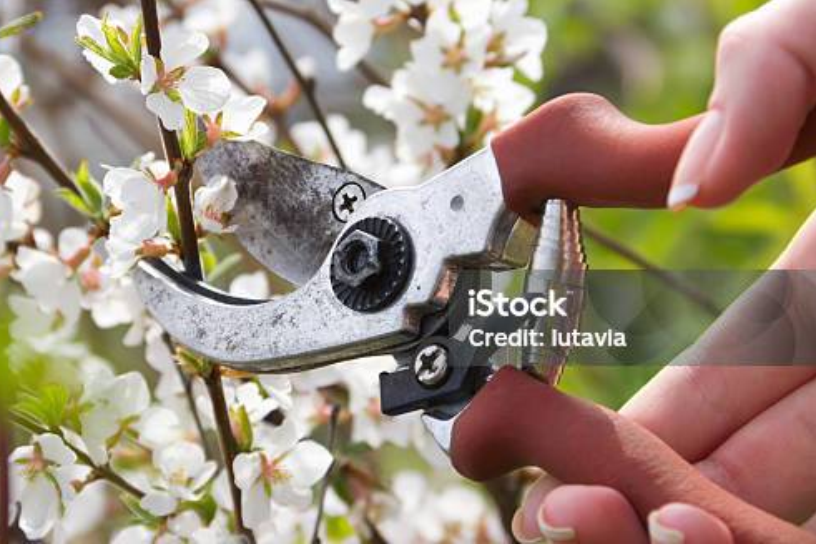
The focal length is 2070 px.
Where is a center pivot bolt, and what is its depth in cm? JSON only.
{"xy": [371, 263], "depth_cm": 47.9}
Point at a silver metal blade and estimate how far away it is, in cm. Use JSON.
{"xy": [285, 203], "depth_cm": 51.1}
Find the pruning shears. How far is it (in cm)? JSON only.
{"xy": [374, 275], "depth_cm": 47.9}
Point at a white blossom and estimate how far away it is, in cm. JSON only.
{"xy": [181, 79], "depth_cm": 47.1}
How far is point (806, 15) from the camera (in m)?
0.43
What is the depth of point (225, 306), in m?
0.49
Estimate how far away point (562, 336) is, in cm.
47.3
